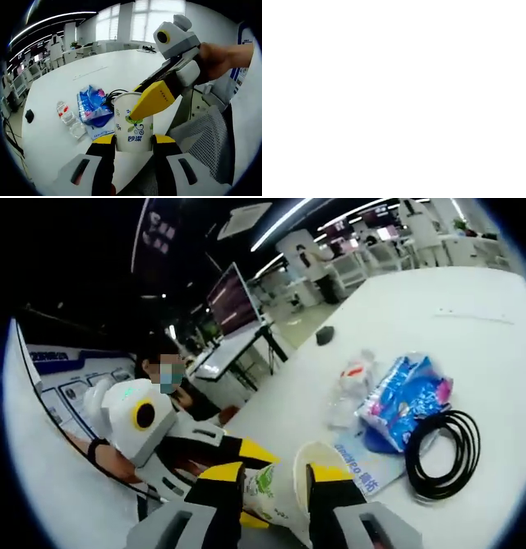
The white paper cup @ (137, 134) sits 9.5 cm from the camera.
In camera coordinates, pixel (112, 109) has a depth of 26.8 cm.
The camera sees pixel (149, 164) at a depth of 16.2 cm.
The distance from the camera to the blue packet @ (92, 108) is 24.2 cm.
Of the white table @ (102, 77) and pixel (141, 53), the one with the larger depth is pixel (141, 53).
Compared with pixel (179, 39), pixel (97, 28) is farther from the lens by 312.5 cm.
Measured from the camera, pixel (172, 96) is 8.1 cm away.
From the viewpoint of this photo, pixel (122, 97) is 11.8 cm away.
